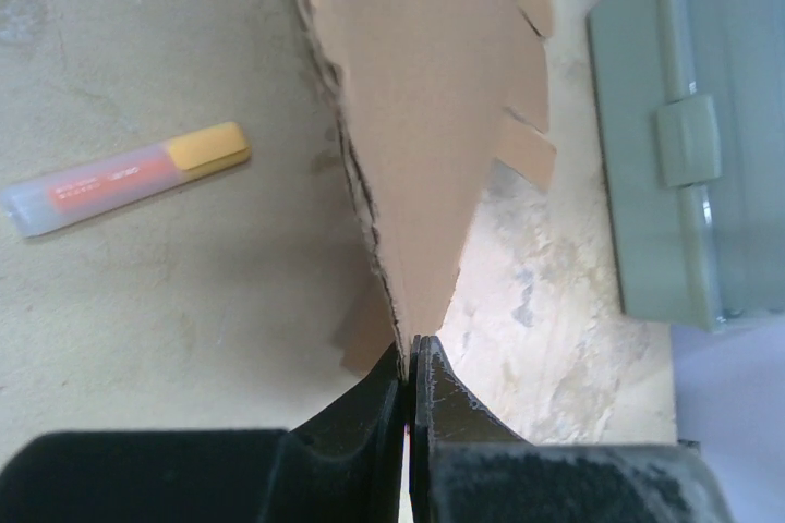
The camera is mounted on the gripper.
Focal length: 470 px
1. How wide does the orange highlighter measure?
24 millimeters
2. how far away is the orange highlighter from the camera in this shot
213 millimeters
